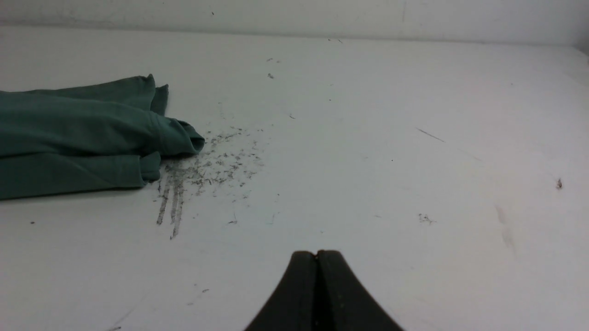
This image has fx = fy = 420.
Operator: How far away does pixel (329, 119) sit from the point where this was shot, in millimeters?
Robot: 506 mm.
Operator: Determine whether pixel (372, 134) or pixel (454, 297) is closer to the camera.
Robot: Pixel (454, 297).
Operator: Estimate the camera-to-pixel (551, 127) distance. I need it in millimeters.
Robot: 506 mm.
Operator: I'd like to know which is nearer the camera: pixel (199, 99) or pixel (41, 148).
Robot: Pixel (41, 148).
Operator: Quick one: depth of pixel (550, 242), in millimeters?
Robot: 340 mm.
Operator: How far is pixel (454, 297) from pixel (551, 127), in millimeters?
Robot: 322 mm.
